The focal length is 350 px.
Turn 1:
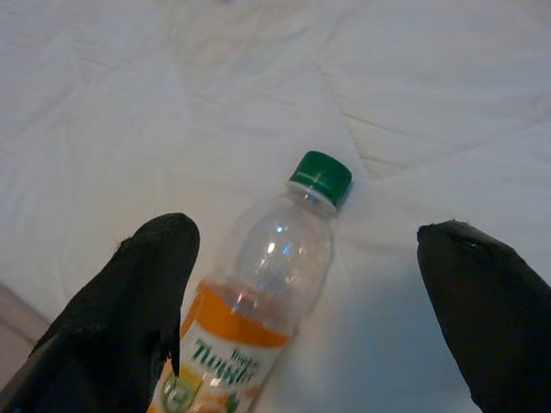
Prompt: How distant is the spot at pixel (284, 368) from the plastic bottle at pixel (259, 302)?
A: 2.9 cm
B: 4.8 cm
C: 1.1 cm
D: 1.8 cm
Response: B

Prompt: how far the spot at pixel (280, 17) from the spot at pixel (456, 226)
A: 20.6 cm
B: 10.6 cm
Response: A

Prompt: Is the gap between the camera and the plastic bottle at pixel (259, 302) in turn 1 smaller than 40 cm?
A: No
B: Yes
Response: B

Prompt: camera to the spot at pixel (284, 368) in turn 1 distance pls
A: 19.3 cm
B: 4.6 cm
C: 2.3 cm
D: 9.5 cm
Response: A

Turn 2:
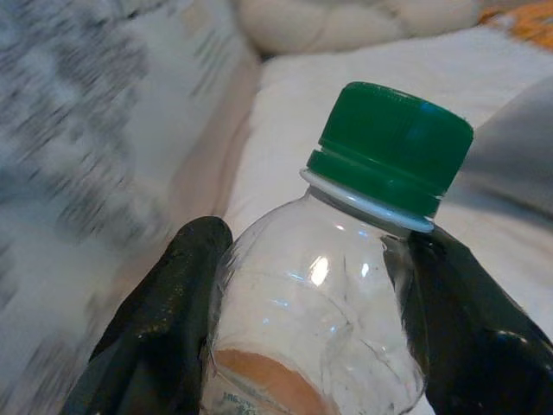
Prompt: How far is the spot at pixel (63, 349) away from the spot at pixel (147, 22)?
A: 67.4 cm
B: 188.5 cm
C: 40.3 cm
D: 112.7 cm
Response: C

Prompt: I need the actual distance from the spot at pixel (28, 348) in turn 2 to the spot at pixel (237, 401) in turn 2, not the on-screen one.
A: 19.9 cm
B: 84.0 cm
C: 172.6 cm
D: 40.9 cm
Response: A

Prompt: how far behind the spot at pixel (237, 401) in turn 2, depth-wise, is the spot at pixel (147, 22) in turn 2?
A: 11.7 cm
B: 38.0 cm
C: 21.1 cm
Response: B

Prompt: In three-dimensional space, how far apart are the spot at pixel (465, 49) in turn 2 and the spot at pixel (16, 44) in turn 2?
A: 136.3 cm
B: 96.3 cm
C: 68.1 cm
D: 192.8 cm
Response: B

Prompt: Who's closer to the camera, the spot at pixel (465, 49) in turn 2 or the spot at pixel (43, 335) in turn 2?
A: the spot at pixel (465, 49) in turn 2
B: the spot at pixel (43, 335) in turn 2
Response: B

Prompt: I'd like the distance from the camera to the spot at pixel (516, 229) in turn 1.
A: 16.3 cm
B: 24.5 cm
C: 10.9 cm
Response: A

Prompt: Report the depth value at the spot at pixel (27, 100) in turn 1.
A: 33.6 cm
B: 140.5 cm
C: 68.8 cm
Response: A

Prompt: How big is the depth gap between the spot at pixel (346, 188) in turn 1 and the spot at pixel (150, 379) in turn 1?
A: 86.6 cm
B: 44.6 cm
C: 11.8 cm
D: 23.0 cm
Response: C

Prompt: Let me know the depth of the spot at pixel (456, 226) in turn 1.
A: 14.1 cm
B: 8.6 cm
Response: B

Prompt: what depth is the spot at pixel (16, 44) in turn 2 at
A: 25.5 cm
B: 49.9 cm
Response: A

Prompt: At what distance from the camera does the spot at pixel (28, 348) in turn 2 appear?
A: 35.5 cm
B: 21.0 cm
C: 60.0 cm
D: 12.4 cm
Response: B

